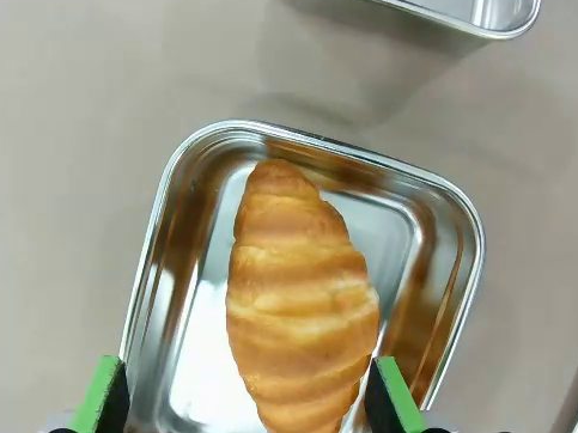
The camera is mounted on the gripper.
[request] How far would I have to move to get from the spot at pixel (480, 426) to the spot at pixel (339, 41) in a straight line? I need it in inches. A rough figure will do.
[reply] 9 in
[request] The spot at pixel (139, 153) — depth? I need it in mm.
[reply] 214 mm
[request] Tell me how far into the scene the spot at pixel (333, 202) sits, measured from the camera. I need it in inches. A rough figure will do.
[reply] 8 in
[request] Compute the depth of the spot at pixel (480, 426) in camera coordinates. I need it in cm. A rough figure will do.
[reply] 22 cm
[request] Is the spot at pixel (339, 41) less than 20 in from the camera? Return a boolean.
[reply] True
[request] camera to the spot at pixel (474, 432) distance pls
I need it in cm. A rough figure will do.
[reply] 22 cm
